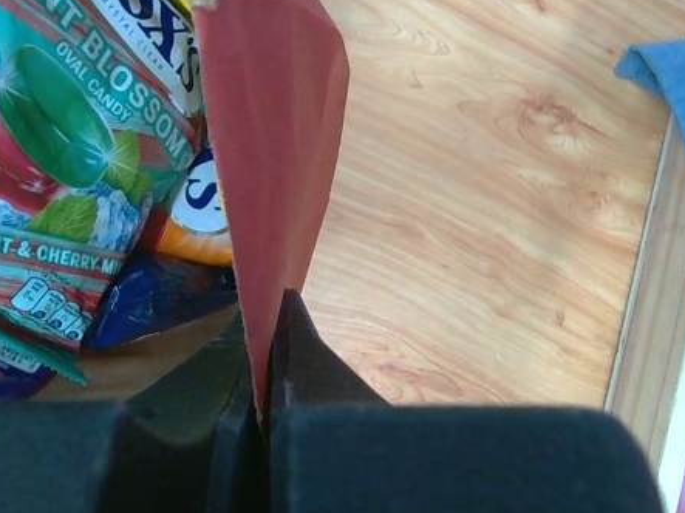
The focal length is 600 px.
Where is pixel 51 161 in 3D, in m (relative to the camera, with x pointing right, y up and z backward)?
(-0.097, 0.032, -0.192)

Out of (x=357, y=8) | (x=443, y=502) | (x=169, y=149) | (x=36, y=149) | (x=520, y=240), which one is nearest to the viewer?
(x=443, y=502)

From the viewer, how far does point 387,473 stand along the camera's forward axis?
0.032 metres

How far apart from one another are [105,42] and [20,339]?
0.107 metres

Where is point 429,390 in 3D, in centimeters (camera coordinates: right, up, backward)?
(5.1, -7.9, -36.7)

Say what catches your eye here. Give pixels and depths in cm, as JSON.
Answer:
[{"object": "teal-white packet", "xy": [14, 107], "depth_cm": 17.7}]

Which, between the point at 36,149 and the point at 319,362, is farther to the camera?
the point at 36,149

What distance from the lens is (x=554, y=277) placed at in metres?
0.379

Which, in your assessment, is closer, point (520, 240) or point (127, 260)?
point (127, 260)

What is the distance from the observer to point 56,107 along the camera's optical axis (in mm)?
190

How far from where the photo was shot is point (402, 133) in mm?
352

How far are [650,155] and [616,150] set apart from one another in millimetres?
24

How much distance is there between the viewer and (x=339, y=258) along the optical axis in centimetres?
34.8

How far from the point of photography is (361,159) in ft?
1.137

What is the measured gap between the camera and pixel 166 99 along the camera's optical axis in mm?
227

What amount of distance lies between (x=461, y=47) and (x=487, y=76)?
0.024 m

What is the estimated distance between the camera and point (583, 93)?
37.5 centimetres

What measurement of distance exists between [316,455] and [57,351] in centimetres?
20.7
